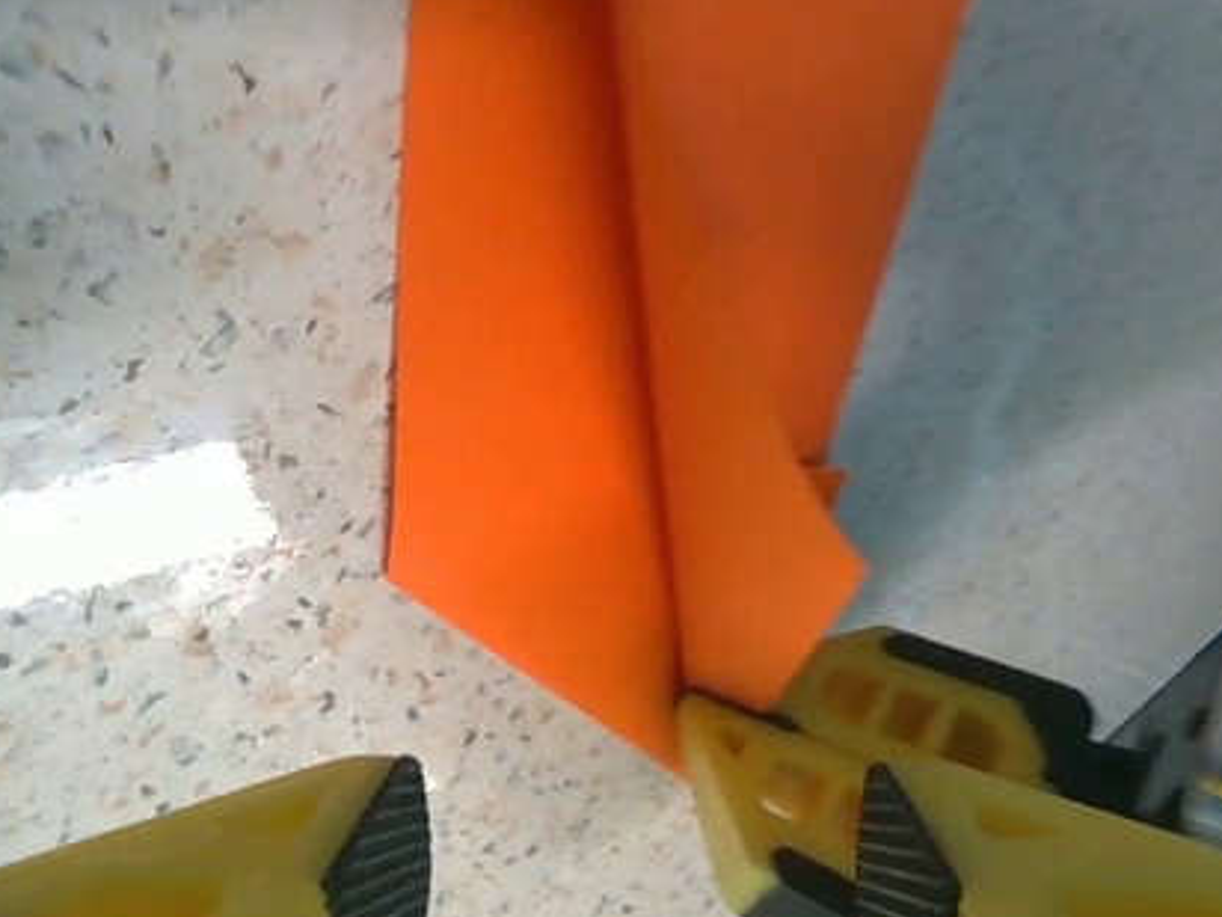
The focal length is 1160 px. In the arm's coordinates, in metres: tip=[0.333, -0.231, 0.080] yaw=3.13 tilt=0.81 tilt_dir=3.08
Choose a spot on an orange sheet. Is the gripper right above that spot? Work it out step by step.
Orange sheet: pixel (689, 4)
Spot straight below the gripper: (226, 493)
Error right in the picture ≈ 0.075 m
Error up in the picture ≈ 0.044 m
Picture right, in the arm's axes = (cos(yaw), sin(yaw)) = (cos(3.13), sin(3.13)) = (-1.000, 0.012)
Picture up, in the arm's axes = (-sin(yaw), cos(yaw)) = (-0.012, -1.000)
Move = error right · picture right + error up · picture up = 0.075 · (-1.000, 0.012) + 0.044 · (-0.012, -1.000) = (-0.076, -0.043) m
Target = tip + move = (0.333, -0.231) + (-0.076, -0.043) = (0.257, -0.274) m
Length of the move = √((-0.076)² + (-0.043)²) = 0.087 m
Lined up (within 0.02 m)? 0.087 ≥ 0.02, so no
